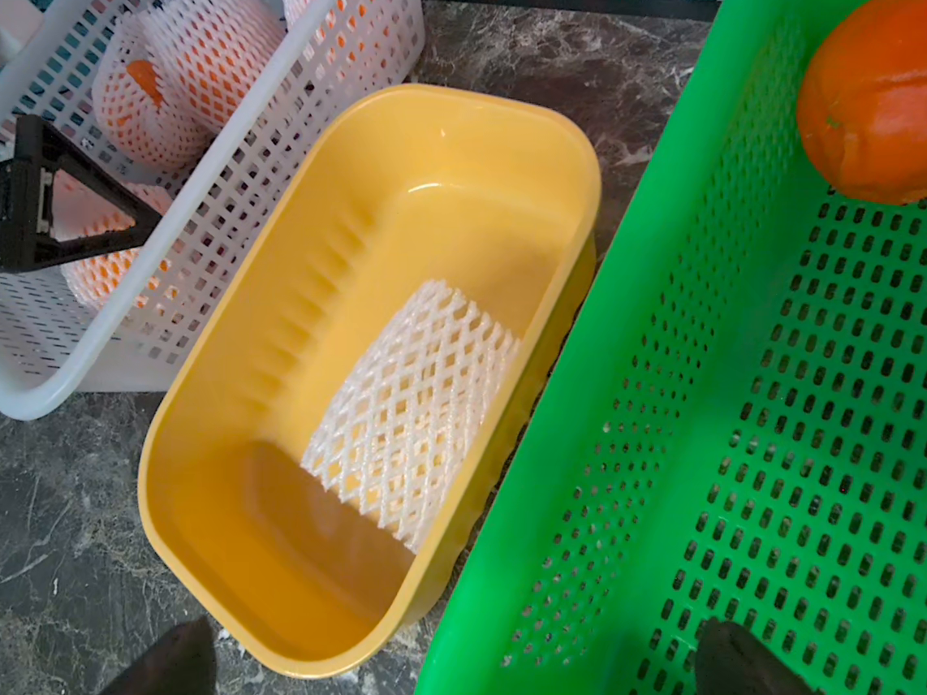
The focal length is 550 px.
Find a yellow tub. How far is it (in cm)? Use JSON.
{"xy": [443, 185], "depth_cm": 32.9}
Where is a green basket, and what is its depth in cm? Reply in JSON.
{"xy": [881, 429], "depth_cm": 20.8}
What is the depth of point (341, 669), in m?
0.195
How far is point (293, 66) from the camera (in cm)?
27.4
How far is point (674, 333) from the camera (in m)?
0.199
